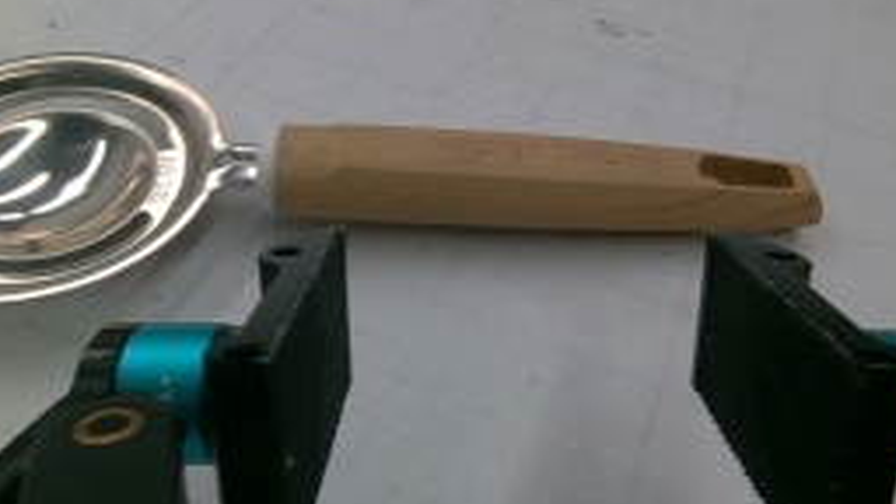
Q1. If the arm carries something sideways from the scoop located at (26, 180) to the handle located at (383, 173), which direction does it move across the picture, right or left?
A1. right

Q2. Is it false that the scoop located at (26, 180) sits right of the photo's centre?
A2. yes

